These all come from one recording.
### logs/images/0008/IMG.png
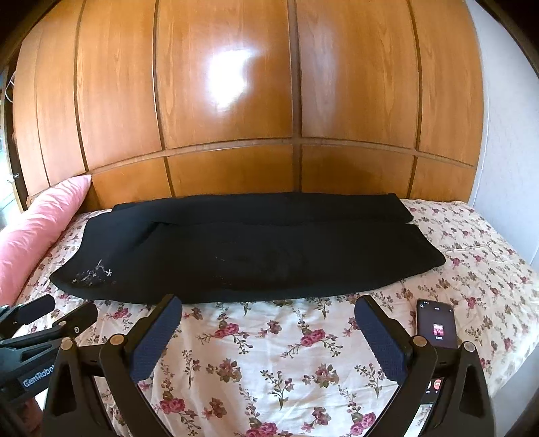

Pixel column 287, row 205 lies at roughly 0.452m from the camera.
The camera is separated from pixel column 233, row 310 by 0.262m.
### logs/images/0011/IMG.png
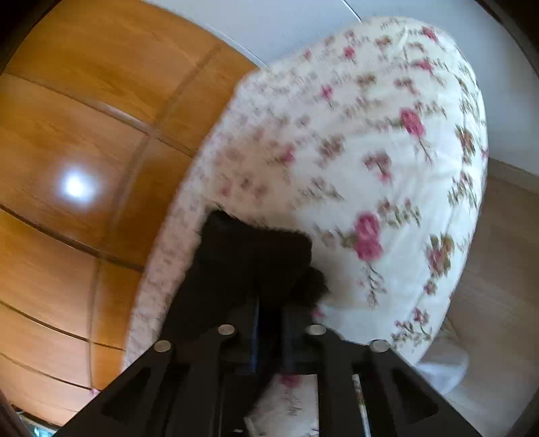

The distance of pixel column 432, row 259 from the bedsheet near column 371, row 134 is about 0.104m.
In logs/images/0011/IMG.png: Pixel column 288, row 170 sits 0.196m from the camera.
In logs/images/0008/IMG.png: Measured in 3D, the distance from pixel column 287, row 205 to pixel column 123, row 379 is 0.434m.
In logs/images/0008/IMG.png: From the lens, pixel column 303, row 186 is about 0.595m away.
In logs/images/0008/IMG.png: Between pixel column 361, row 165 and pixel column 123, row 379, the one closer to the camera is pixel column 123, row 379.
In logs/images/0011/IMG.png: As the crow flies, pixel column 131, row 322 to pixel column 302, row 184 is 0.659m.
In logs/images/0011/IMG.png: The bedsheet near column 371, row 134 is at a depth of 0.135m.
